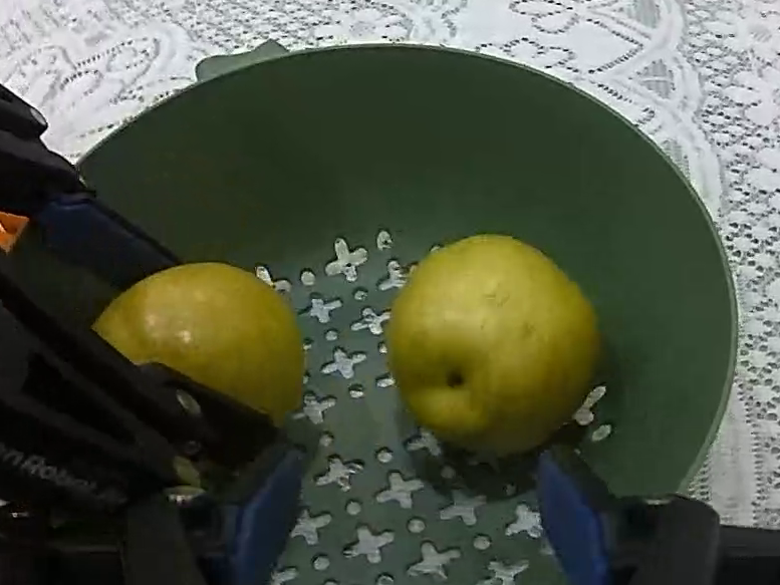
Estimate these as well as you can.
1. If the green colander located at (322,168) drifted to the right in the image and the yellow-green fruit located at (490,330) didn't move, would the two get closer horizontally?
Yes.
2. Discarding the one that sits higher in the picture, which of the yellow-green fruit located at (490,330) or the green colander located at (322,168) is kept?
The yellow-green fruit.
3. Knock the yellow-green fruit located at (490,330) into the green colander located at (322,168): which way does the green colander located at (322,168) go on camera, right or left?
Left.
